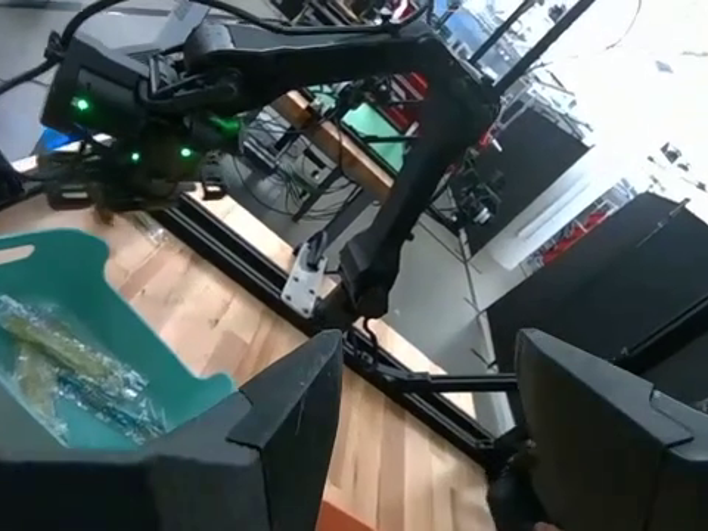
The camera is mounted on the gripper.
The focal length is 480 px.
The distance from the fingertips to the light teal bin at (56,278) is 16.5 inches.
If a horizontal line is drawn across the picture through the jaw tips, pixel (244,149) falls above it.
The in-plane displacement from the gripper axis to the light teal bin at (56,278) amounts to 11.8 inches to the left and 3.5 inches down.
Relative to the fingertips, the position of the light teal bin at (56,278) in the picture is higher.
